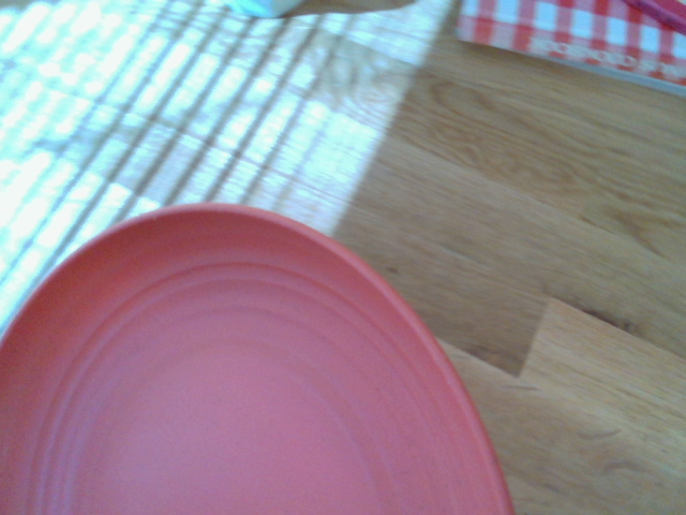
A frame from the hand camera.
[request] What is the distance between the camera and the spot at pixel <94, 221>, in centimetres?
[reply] It's about 35.5 cm away.
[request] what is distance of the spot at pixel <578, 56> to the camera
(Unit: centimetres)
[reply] About 37.1 cm from the camera.
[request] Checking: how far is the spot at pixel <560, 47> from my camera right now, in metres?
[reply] I'd say 0.372 m.
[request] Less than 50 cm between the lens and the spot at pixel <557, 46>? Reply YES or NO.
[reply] YES
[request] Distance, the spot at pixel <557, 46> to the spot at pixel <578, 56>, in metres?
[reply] The distance is about 0.013 m.
